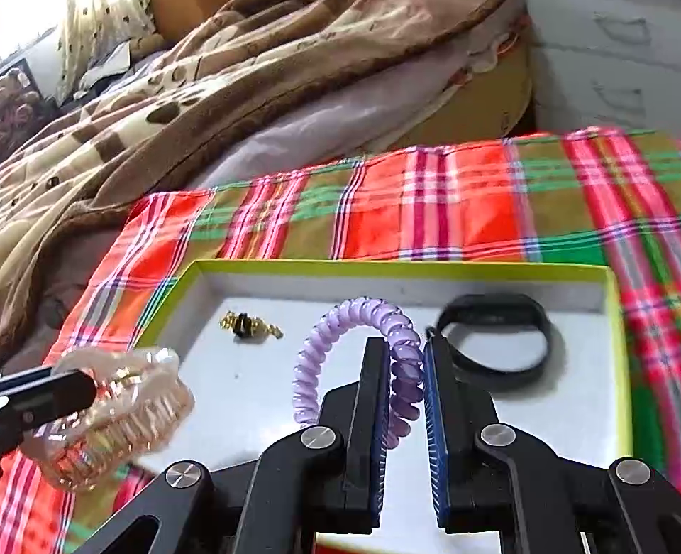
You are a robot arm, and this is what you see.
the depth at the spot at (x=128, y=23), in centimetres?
approx. 202.4 centimeters

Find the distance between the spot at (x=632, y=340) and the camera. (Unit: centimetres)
approx. 19.5 centimeters

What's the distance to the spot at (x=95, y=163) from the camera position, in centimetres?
approx. 80.0 centimeters

